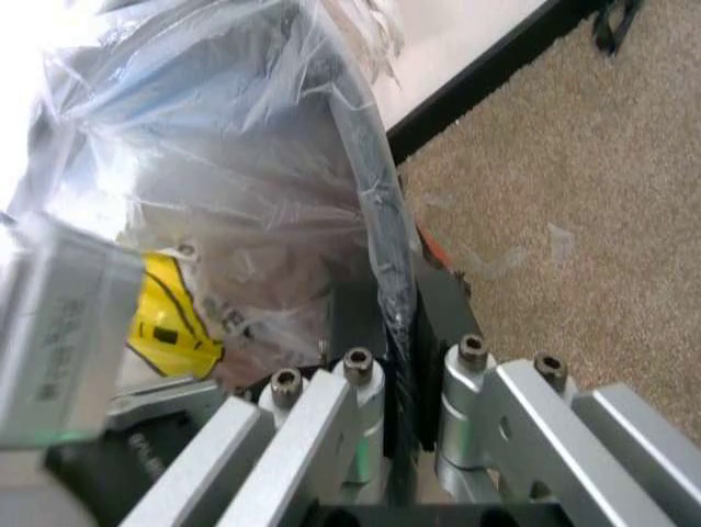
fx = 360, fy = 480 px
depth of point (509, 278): 39.8 cm
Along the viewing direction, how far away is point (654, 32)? 39.8 cm
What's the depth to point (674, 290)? 31.9 cm
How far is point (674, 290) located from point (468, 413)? 34.9 cm
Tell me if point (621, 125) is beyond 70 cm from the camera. no
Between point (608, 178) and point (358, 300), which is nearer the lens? point (358, 300)
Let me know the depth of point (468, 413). 8.7 cm
